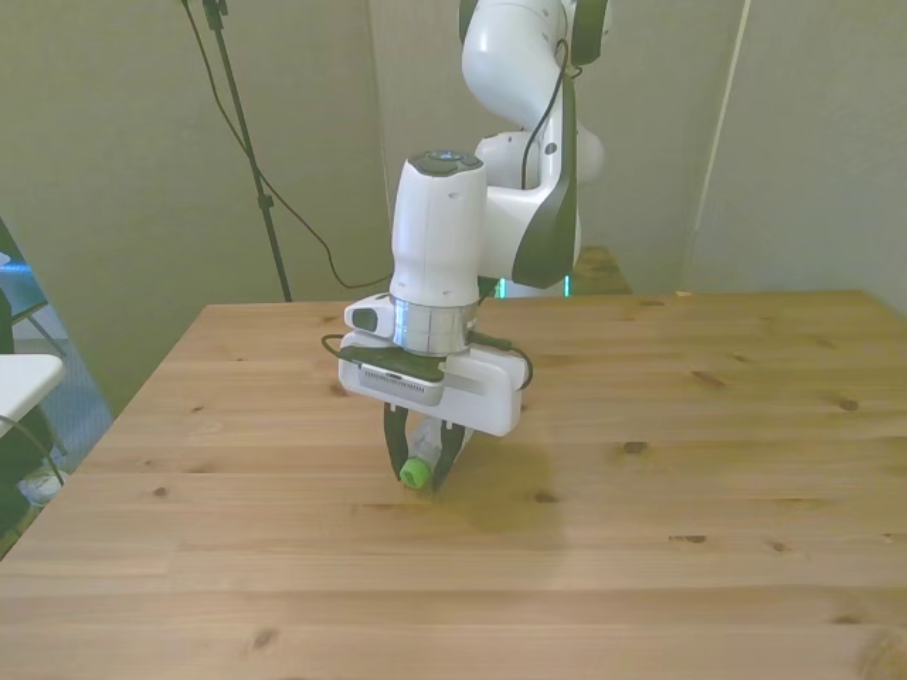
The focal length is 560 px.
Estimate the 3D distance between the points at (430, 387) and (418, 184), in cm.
20.1
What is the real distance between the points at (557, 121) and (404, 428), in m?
0.375
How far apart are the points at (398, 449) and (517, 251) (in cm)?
25.7
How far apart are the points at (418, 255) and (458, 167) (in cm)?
8.3
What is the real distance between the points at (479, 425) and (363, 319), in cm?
15.7
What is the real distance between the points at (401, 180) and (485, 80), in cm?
22.3
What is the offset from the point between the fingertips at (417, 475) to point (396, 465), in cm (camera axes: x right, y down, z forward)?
-2.4, -1.2, -0.1
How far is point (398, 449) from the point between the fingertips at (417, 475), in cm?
3.7
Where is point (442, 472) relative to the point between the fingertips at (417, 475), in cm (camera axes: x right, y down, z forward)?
3.0, -1.1, -3.1
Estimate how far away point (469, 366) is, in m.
0.535
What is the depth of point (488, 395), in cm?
53.7
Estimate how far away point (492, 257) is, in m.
0.563
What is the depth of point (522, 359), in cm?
52.6
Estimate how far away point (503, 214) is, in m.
0.552
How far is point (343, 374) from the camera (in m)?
0.606
